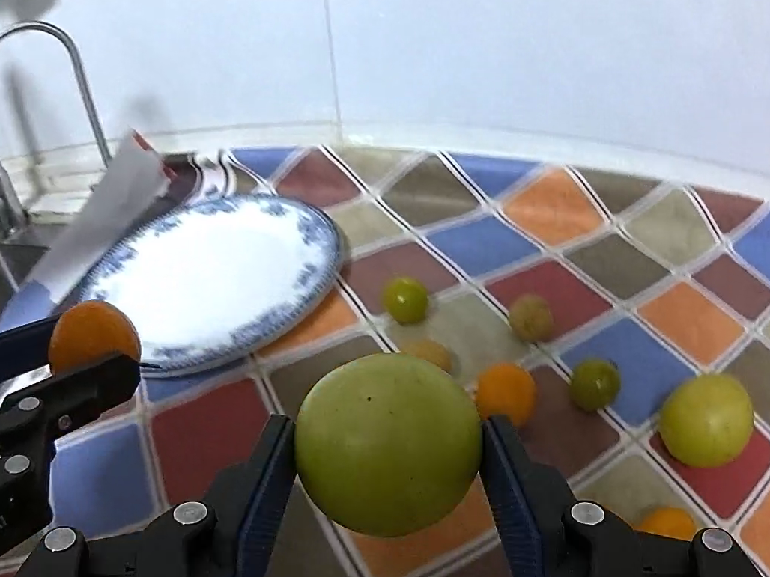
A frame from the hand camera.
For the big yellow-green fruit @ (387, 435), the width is 0.043 meters.
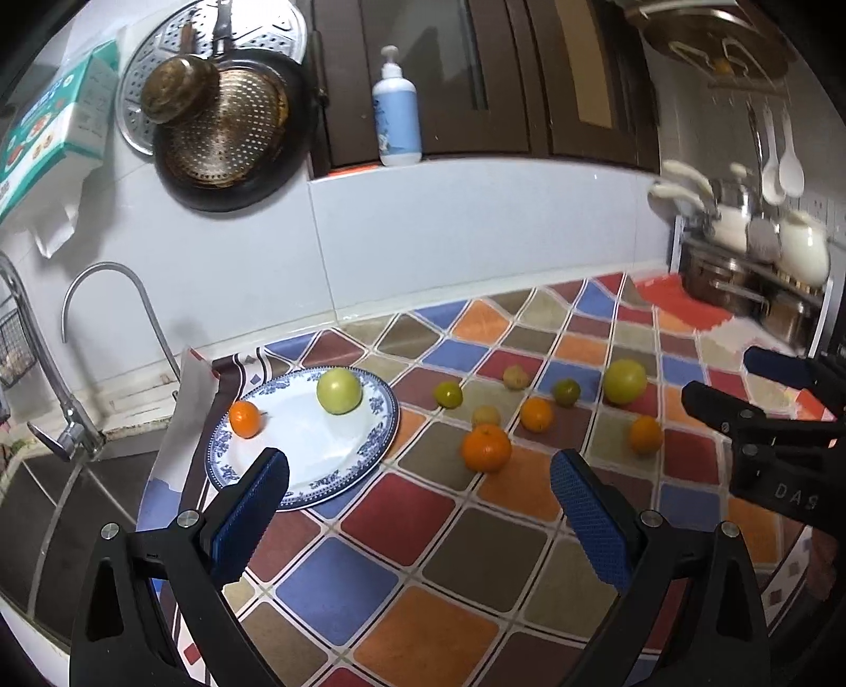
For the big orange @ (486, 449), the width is 0.041 meters.
